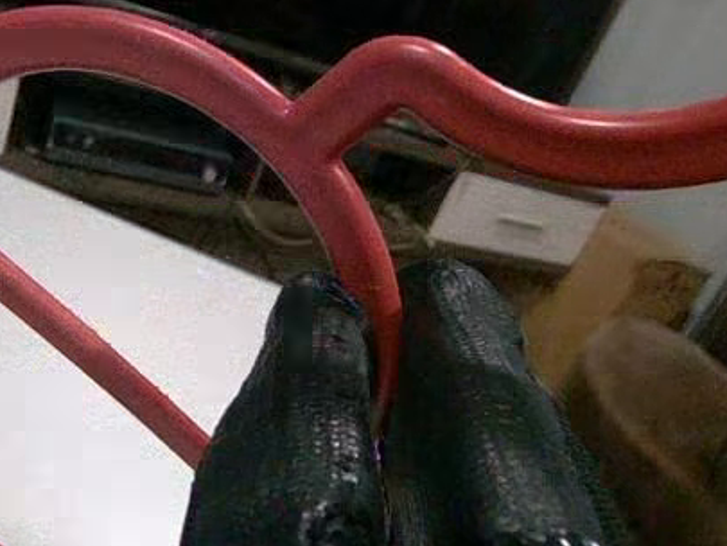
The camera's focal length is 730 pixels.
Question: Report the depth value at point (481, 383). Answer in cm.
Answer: 7.0 cm, roughly.

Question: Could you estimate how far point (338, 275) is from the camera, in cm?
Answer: Somewhere near 8.8 cm.

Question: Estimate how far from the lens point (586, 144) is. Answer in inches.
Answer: 2.9 in from the camera.

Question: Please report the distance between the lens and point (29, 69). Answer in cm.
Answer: It's 9.6 cm away.

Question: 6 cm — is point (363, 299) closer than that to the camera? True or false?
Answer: False

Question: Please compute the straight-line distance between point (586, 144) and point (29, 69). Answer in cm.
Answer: Just about 7.5 cm.

